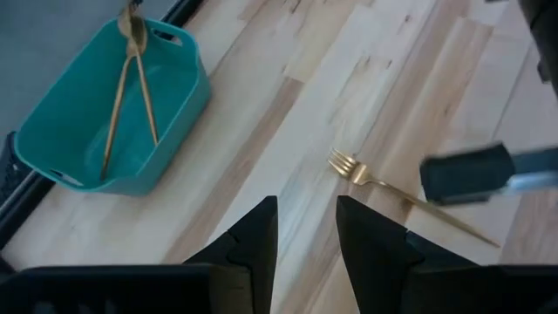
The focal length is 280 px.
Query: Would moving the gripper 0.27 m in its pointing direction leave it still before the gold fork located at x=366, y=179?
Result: No.
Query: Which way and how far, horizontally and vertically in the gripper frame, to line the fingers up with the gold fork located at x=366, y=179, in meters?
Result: right: 0.083, down: 0.072
